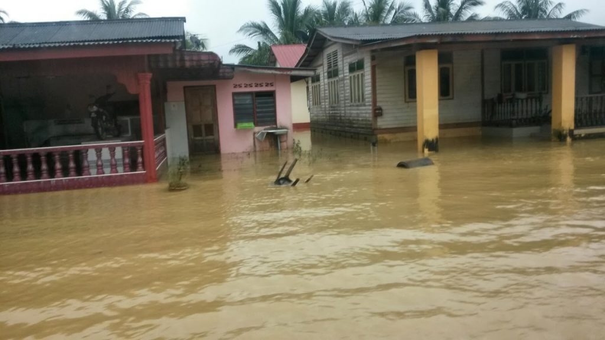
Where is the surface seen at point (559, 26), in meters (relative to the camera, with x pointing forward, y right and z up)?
(17.58, 8.48, 4.72)

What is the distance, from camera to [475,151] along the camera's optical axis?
12938mm

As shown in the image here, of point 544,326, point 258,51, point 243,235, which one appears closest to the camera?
point 544,326

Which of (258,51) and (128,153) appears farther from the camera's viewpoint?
(258,51)

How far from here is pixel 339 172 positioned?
10.5 m

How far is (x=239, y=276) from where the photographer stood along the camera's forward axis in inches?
179

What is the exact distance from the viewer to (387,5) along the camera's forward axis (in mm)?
34688

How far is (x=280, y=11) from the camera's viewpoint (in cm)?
3594

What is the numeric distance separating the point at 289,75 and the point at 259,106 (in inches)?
49.1

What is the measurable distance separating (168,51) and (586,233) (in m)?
6.96

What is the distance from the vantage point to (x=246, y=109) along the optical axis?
15.4m

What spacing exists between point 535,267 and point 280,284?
2.09 meters

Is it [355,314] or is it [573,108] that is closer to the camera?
[355,314]

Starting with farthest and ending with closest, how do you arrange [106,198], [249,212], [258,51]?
[258,51] → [106,198] → [249,212]

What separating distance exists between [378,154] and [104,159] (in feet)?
21.6

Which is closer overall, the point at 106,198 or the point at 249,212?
the point at 249,212

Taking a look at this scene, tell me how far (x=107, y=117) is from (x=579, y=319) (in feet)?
34.0

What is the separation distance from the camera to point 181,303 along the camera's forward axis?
158 inches

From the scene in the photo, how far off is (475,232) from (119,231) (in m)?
4.07

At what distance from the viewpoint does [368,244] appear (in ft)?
17.4

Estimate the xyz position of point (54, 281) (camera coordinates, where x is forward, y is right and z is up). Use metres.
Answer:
(4.66, -2.17, -0.97)

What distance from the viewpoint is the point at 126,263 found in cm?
506

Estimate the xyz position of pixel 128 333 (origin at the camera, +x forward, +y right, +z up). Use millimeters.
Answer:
(3545, -1156, -1089)
